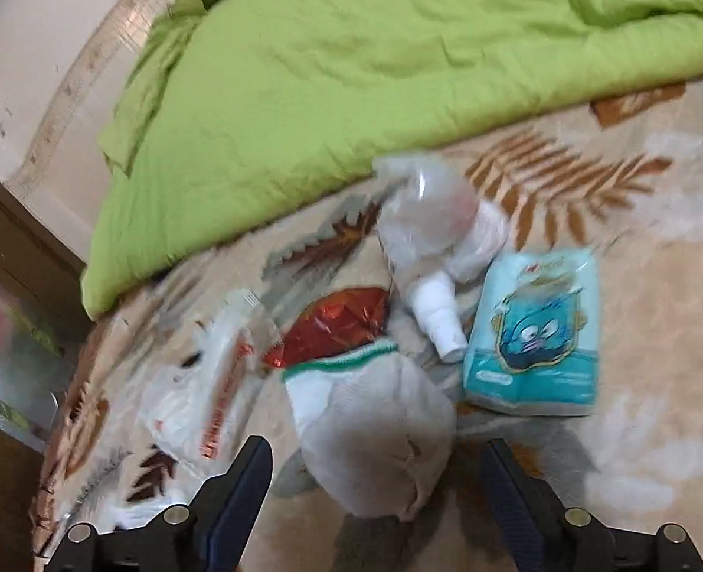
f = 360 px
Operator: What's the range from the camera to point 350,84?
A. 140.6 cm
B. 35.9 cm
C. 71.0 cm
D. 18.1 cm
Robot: B
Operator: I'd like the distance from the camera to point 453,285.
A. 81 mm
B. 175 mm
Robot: B
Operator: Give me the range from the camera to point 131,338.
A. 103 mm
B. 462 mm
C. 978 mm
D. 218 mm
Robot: B
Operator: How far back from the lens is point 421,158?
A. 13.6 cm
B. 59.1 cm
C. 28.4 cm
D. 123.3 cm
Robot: A
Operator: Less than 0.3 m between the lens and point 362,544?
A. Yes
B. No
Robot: A
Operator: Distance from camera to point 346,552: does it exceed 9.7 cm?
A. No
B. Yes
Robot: B
